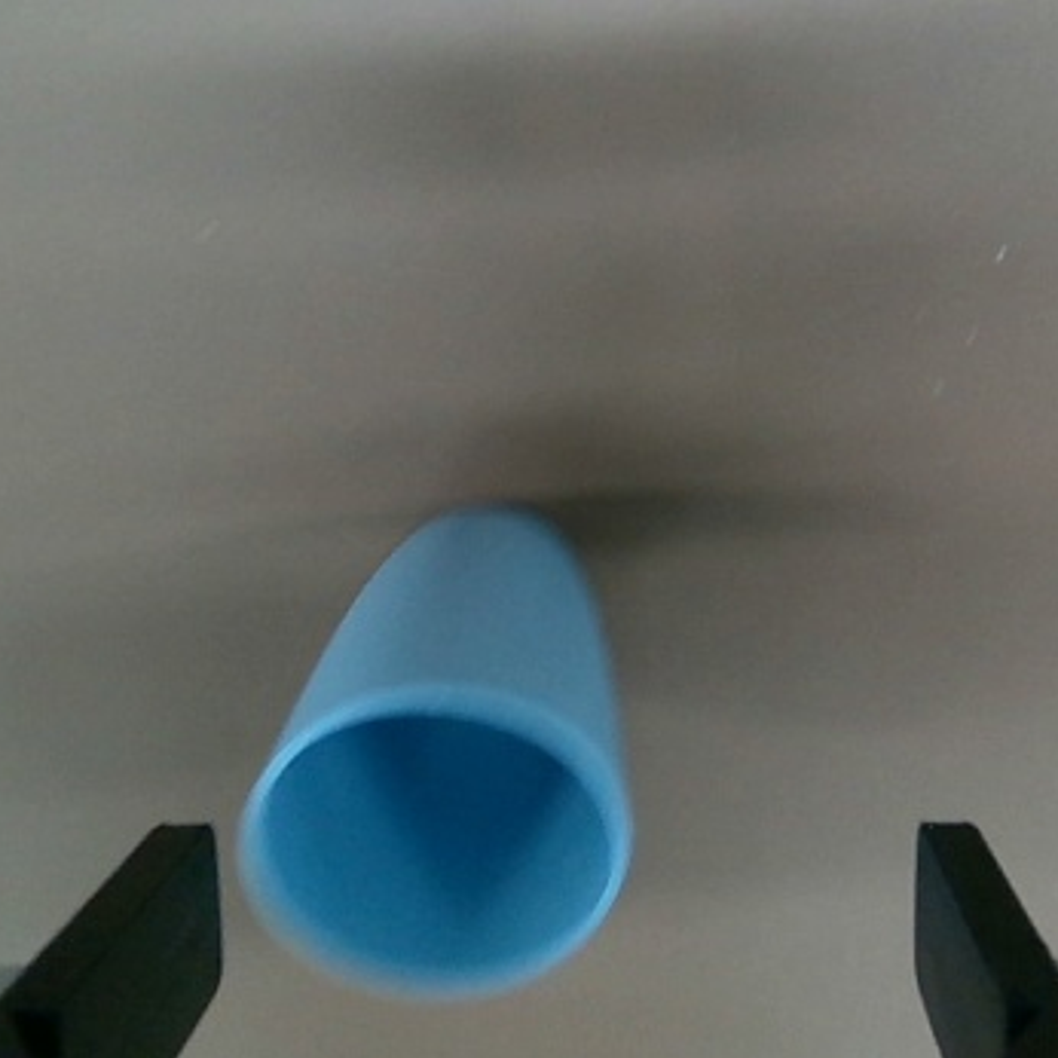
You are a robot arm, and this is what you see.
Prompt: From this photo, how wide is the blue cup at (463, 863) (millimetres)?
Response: 73 millimetres

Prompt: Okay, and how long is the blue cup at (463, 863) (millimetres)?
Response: 107 millimetres

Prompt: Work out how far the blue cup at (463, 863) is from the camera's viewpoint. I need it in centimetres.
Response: 28.5 centimetres

